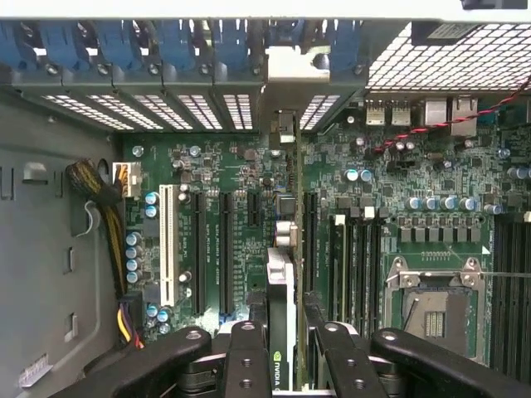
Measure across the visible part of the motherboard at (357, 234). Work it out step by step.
Physical span ≈ 27.5 cm
Edge pixels: (127, 226), (495, 239)
Span in pixels = sqrt((495 - 127)^2 + (239 - 226)^2) = 368 px
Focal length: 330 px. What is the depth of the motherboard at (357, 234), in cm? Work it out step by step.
Distance = focal length * physical span / span in pixels = 330 * 27.5 / 368 = 24.7 cm
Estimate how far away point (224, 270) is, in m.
0.24
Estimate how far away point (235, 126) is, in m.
0.22
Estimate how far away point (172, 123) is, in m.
0.21
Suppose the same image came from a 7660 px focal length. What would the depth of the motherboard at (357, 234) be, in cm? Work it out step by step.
Distance = focal length * physical span / span in pixels = 7660 * 27.5 / 368 = 572.4 cm
